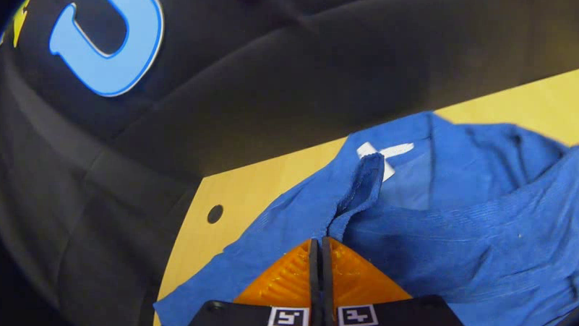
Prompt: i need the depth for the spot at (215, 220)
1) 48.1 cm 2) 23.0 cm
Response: 1

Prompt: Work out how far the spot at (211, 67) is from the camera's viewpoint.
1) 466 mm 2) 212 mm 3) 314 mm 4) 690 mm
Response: 3

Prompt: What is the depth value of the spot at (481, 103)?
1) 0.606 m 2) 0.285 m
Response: 2

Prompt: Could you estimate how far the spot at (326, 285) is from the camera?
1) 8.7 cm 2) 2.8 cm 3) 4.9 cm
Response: 1

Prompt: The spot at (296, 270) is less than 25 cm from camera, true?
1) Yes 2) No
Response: 1

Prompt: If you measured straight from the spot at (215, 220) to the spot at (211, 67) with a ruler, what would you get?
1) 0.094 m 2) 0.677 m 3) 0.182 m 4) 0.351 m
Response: 4

